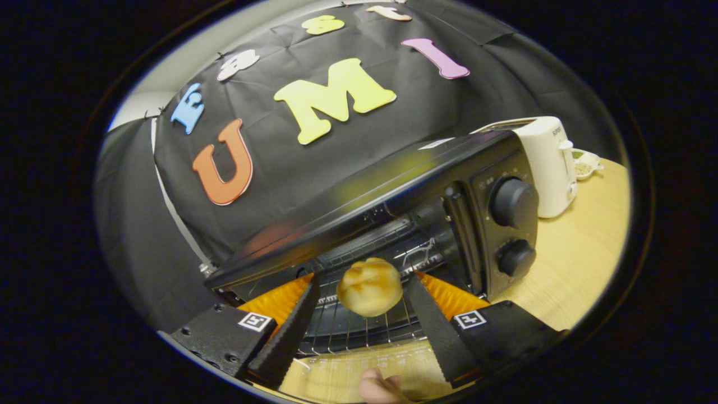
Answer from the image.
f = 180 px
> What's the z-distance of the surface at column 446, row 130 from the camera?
Around 48.8 cm.
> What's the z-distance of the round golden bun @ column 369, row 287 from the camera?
Around 13.2 cm.
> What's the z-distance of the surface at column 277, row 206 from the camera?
Around 51.6 cm.
